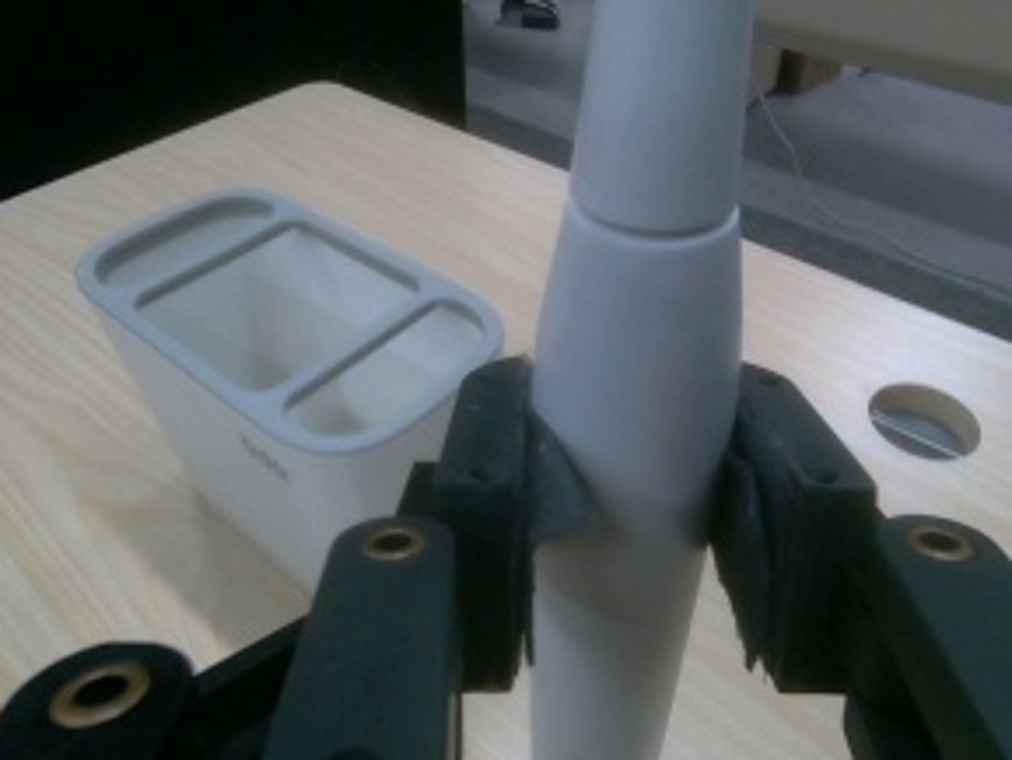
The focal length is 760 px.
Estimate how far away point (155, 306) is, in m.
0.253
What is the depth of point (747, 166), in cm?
190.5
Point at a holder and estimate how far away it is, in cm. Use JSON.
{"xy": [285, 348], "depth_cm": 33.1}
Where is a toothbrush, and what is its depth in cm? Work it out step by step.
Pixel: (635, 351)
Edges: (533, 363), (736, 371)
Span in the image = √((736 − 533)² + (371 − 363)²) = 203 px
Real span ≈ 2.3 cm
Distance from the camera = focal length × real span ÷ span in the image = 760 × 2.3 ÷ 203 = 8.6 cm
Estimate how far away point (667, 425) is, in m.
0.084
